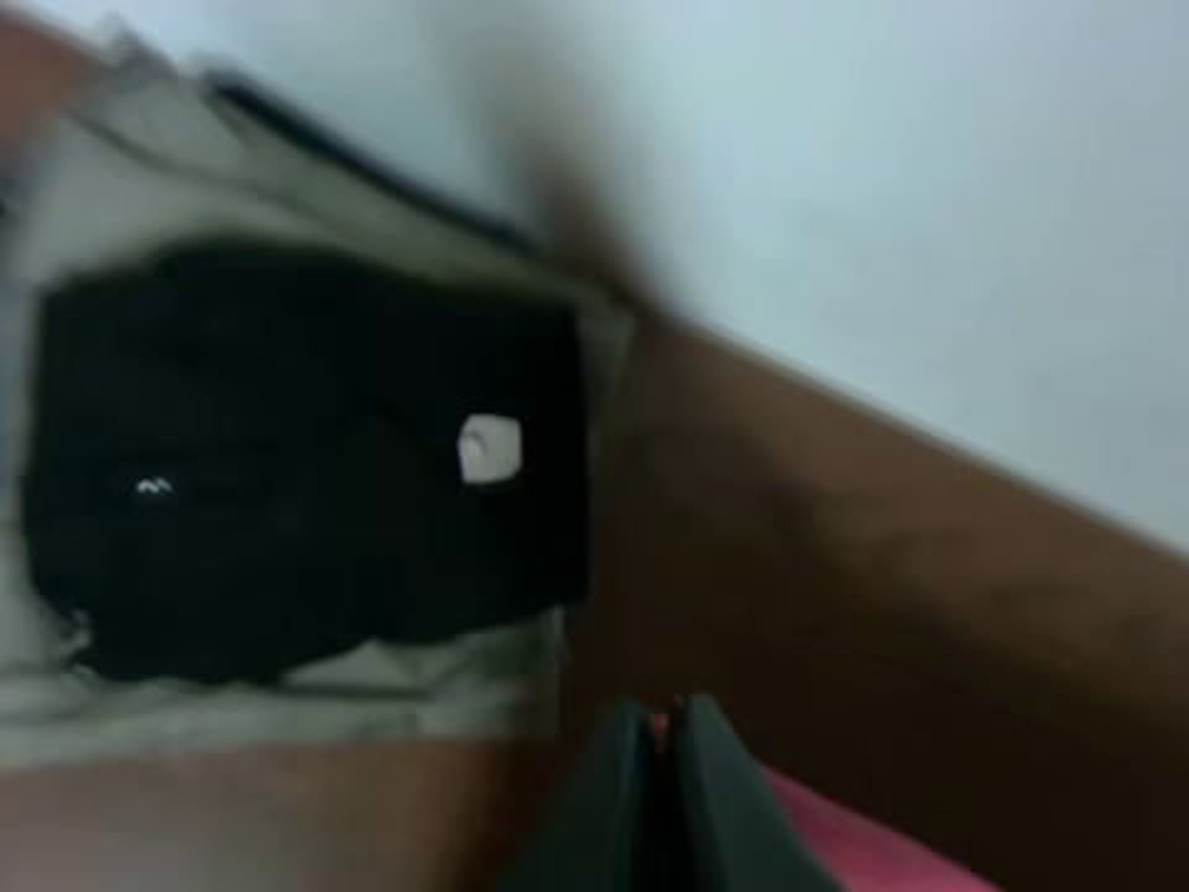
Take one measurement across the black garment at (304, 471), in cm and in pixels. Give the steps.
Actual size ≈ 18.1 cm
Edge pixels: (304, 251), (304, 660)
Size in pixels = 660 - 251 = 409 px
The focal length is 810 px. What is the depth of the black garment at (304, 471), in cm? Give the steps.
Depth = focal length · actual size / size in pixels = 810 · 18.1 / 409 = 35.8 cm
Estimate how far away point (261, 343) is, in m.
0.328
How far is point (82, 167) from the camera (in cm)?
36.9
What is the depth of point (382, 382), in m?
0.347
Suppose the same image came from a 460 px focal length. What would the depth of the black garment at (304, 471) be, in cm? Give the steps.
Depth = focal length · actual size / size in pixels = 460 · 18.1 / 409 = 20.4 cm
